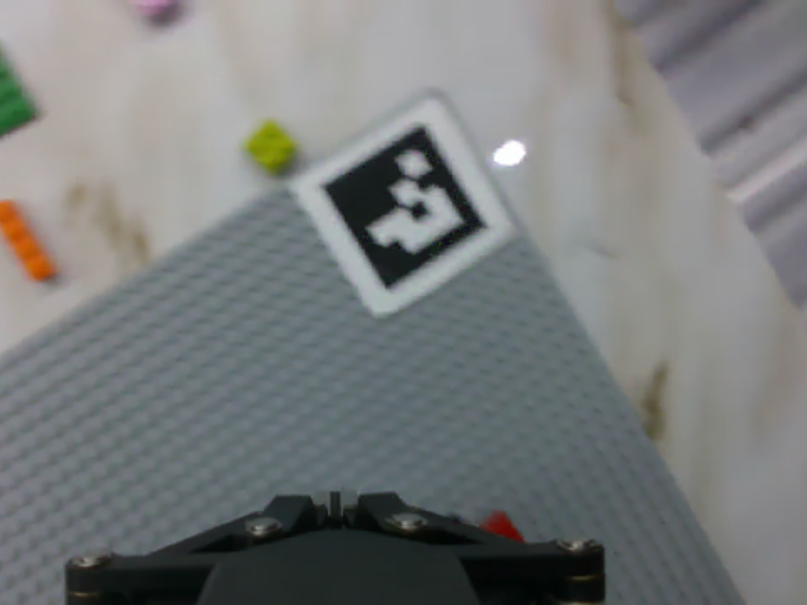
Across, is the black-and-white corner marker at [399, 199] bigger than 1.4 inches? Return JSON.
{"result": true}
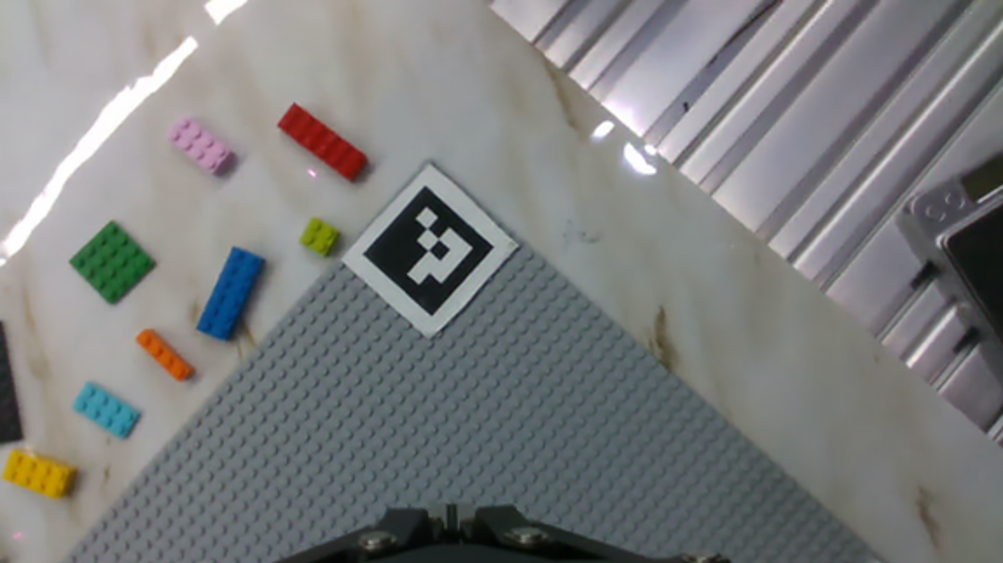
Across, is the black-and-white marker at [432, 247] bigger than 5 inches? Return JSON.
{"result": false}
